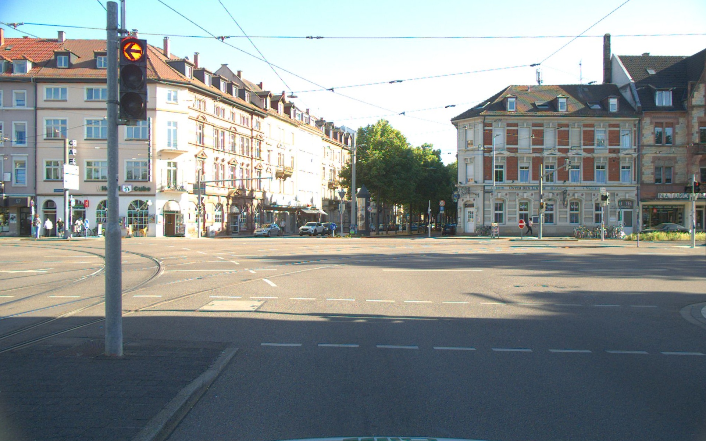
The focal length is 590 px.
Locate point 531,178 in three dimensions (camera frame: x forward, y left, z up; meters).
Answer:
(57.93, -16.84, 3.61)

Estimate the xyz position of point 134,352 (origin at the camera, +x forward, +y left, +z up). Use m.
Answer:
(6.36, 2.40, -1.39)

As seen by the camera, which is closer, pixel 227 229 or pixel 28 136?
pixel 28 136

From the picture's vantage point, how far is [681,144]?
58237 mm

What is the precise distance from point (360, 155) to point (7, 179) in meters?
36.0

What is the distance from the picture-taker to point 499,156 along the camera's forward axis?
57.8 metres

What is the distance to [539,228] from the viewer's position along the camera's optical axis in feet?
174

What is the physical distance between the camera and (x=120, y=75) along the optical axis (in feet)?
19.7

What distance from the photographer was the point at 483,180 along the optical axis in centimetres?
5790

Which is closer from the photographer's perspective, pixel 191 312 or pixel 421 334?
pixel 421 334

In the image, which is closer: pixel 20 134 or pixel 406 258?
pixel 406 258

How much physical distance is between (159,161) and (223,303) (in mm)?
50568

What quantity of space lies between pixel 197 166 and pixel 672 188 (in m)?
47.4

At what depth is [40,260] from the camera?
1948cm

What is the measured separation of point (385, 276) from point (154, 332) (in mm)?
8010

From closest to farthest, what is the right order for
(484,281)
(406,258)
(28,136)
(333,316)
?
(333,316) < (484,281) < (406,258) < (28,136)

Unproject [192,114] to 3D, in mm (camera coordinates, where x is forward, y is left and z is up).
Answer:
(59812, 16774, 9827)

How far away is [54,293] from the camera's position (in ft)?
36.9

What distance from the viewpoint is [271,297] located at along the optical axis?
10.8 meters

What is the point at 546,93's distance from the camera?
202 ft

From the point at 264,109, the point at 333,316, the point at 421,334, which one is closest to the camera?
the point at 421,334

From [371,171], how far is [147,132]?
2385cm

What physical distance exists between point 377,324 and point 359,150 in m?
61.1
